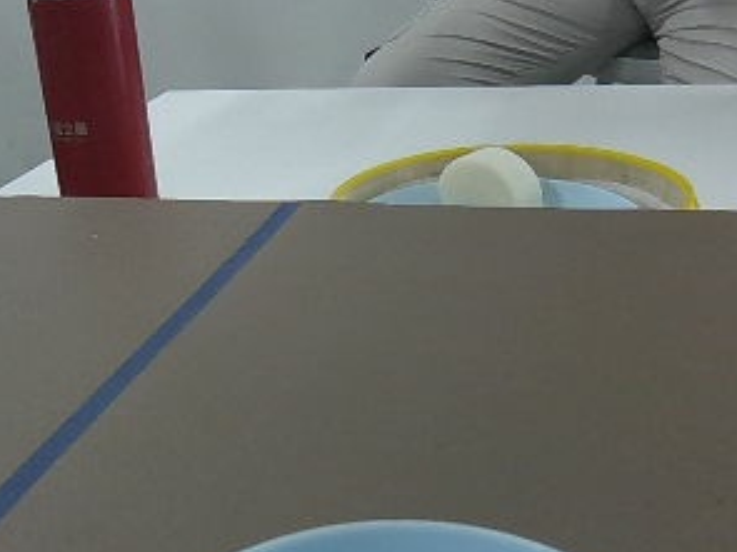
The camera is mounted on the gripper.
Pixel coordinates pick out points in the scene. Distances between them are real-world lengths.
> Can you estimate how far the spot at pixel x=358, y=153 is from the spot at pixel x=500, y=463? Reply in plain English.
Just about 0.706 metres.
> Do you think the spot at pixel x=358, y=153 or the spot at pixel x=690, y=493 is closer to the camera? Reply in plain English.
The spot at pixel x=690, y=493 sits closer.
> Compare the depth of the spot at pixel x=116, y=505 and the spot at pixel x=625, y=98. Which is farther? Reply in plain English.
It's the spot at pixel x=625, y=98.
